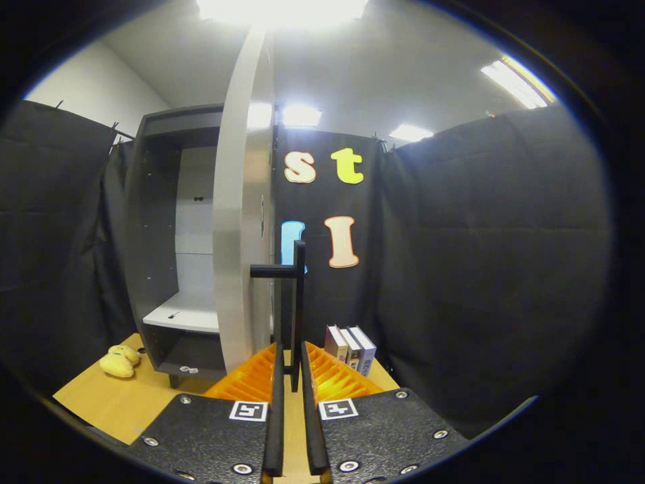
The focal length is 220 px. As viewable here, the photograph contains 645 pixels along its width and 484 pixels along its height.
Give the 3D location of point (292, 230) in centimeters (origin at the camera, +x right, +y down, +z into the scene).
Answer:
(-15.3, -7.0, 112.7)

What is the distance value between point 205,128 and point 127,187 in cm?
26.6

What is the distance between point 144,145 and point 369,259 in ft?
3.77

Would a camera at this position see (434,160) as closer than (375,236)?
Yes

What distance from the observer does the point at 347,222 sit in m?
1.19

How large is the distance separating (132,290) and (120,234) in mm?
762

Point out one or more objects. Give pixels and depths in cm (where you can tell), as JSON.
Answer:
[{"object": "dark grey cabinet", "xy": [158, 222], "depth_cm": 52.7}, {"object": "yellow plush toy", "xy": [119, 361]}, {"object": "wooden table", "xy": [125, 402]}, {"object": "white shelf", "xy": [185, 312], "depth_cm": 49.4}]

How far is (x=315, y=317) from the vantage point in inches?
43.04

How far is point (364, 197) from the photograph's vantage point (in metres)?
1.24

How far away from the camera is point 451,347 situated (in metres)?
0.72

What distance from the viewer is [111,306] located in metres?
0.70

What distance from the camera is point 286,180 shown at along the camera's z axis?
1.16 m

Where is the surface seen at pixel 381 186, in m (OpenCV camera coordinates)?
(0.361, -0.381, 1.263)

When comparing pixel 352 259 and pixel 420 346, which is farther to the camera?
pixel 352 259

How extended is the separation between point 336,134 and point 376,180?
433 millimetres

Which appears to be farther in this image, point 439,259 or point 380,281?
point 380,281

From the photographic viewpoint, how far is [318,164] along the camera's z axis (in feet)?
3.99

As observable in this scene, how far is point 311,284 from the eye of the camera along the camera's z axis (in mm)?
1105
